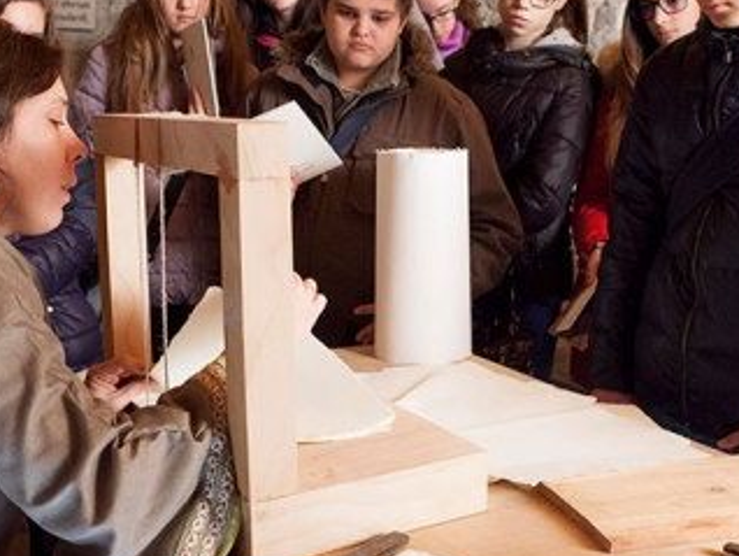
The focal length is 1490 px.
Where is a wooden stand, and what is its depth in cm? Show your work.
Pixel: (268, 347)
Opposite edges: (124, 115), (375, 529)
Span in pixels = sqrt((375 - 124)^2 + (529 - 115)^2) = 484 px
Physical span: about 47.4 cm
Distance = focal length * physical span / span in pixels = 1490 * 47.4 / 484 = 145.9 cm
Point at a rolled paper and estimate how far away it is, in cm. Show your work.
Pixel: (424, 257)
Opposite edges: (421, 150), (424, 361)
Span in pixels = sqrt((424 - 421)^2 + (361 - 150)^2) = 211 px
Physical span: about 28.6 cm
Distance = focal length * physical span / span in pixels = 1490 * 28.6 / 211 = 202.0 cm
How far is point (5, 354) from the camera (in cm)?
138.5
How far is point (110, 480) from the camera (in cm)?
138.3
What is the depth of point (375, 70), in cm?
250.3
